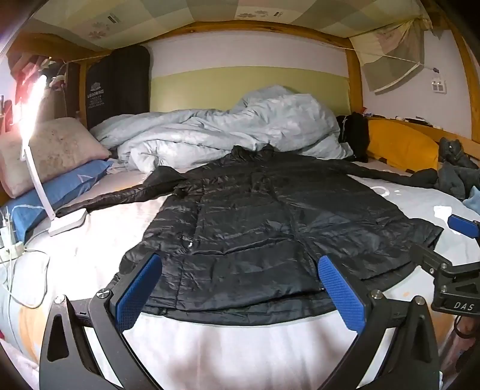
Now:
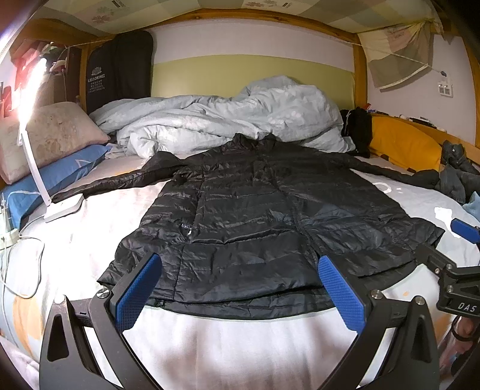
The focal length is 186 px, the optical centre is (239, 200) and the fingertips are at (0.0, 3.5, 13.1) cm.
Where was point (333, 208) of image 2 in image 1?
[330, 215]
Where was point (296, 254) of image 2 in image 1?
[293, 261]
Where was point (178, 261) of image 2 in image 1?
[179, 272]
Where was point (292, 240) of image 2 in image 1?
[289, 248]
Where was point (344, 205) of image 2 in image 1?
[341, 211]
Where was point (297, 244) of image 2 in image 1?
[294, 251]
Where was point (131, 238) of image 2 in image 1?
[135, 251]
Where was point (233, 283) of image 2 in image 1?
[231, 291]
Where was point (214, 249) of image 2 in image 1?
[214, 259]
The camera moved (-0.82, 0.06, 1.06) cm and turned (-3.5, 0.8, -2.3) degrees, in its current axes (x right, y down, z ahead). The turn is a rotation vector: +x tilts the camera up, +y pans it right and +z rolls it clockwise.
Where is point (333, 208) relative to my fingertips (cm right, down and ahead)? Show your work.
Match in image 1: (330, 215)
Lens distortion: small
With the camera's turn undone = (330, 215) rotated by (3.5, -0.8, 2.3) degrees = (326, 207)
Disparity in x = 326 - 333 = -7 px, too small to triangulate
Estimated depth ≈ 29.3 cm
Right of the camera ≈ 16.4 cm
Down from the camera ≈ 1.5 cm
From the fingertips = (right, down, depth) - fingertips = (16.4, 1.5, 29.3) - (0.0, 3.5, 13.1) = (16.4, -2.0, 16.2) cm
Between the fingers? no
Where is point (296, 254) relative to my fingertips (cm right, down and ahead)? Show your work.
Match in image 1: (293, 261)
Lens distortion: small
With the camera's turn undone = (293, 261) rotated by (3.5, -0.8, 2.3) degrees = (287, 250)
Disparity in x = 287 - 296 = -9 px, too small to triangulate
Estimated depth ≈ 20.9 cm
Right of the camera ≈ 6.8 cm
Down from the camera ≈ 6.5 cm
From the fingertips = (right, down, depth) - fingertips = (6.8, 6.5, 20.9) - (0.0, 3.5, 13.1) = (6.8, 3.0, 7.8) cm
Between the fingers? no
